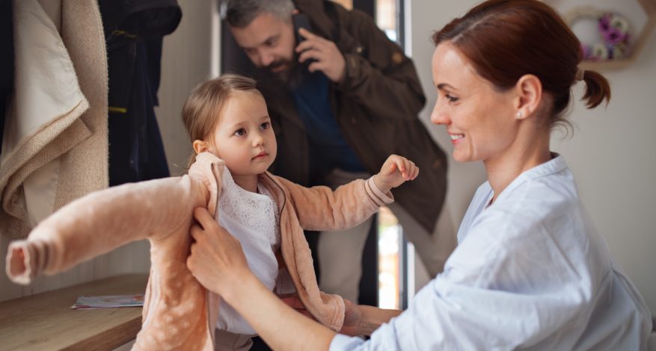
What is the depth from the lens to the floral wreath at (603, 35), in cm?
292.2
